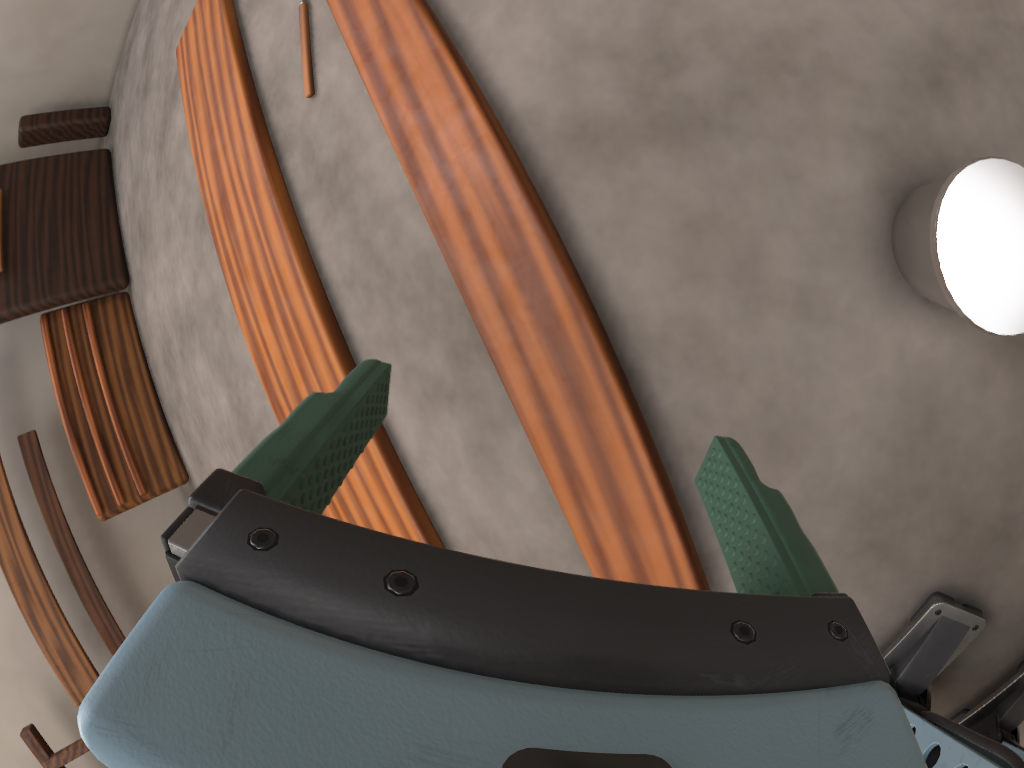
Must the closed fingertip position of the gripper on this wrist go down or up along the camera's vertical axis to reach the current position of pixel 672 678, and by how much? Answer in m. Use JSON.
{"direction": "down", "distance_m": 0.024}

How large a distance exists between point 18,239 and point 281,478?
7.844 feet

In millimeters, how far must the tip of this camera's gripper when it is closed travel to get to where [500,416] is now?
412

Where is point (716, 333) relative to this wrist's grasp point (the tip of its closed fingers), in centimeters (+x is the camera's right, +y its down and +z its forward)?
(17.4, -6.0, 24.2)

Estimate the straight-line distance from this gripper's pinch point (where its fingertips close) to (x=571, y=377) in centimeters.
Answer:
31.0

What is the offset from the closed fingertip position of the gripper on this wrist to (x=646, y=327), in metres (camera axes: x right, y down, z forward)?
(0.116, -0.069, 0.278)

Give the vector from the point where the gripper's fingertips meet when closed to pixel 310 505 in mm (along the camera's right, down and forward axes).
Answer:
(-60, 14, -54)

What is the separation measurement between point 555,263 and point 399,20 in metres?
0.379

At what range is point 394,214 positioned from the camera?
56.3 centimetres

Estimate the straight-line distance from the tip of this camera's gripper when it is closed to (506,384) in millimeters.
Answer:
354

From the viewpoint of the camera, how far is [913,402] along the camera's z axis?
0.300m

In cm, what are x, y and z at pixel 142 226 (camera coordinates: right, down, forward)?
(-139.3, -59.4, 127.5)

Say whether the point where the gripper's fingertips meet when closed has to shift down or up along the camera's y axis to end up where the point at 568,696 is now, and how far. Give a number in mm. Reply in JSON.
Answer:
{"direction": "down", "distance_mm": 22}

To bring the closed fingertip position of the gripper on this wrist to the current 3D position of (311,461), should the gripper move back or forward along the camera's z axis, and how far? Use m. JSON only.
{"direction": "back", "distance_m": 0.057}

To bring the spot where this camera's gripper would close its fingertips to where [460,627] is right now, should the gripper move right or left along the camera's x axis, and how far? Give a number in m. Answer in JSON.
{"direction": "left", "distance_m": 0.020}

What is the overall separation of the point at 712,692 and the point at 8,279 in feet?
7.788

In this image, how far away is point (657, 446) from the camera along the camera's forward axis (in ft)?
1.504

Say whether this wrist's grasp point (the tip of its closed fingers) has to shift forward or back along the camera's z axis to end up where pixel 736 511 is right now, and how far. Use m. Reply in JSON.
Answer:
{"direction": "back", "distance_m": 0.033}

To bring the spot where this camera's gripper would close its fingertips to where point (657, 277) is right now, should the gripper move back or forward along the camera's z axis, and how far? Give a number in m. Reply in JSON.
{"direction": "forward", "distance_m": 0.258}

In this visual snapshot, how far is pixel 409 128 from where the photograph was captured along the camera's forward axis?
47.4 cm
